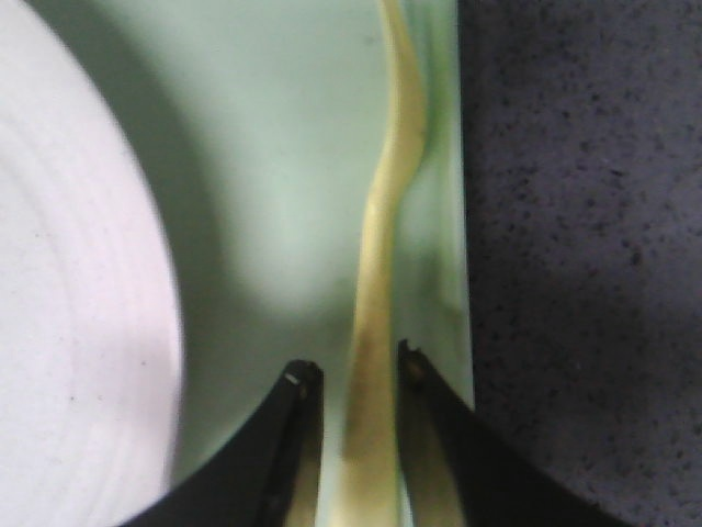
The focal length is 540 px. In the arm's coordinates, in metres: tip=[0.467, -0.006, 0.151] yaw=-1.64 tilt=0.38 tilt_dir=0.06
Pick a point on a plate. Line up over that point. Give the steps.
Plate: at (91, 372)
Where the gripper would land: (365, 376)
Offset right in the image ≈ -0.074 m
Offset up in the image ≈ 0.002 m
Image right, in the arm's axes = (cos(yaw), sin(yaw)) = (cos(-1.64), sin(-1.64)) = (-0.069, -0.998)
Image up, in the arm's axes = (-sin(yaw), cos(yaw)) = (0.998, -0.069)
Move = offset right · image right + offset up · image up = -0.074 · (-0.069, -0.998) + 0.002 · (0.998, -0.069) = (0.007, 0.074) m
Target = tip + move = (0.467, -0.006) + (0.007, 0.074) = (0.474, 0.068) m
Length of the move = √(0.007² + 0.074²) = 0.074 m
Lined up before moving (within 0.02 m)? 0.074 ≥ 0.02, so no
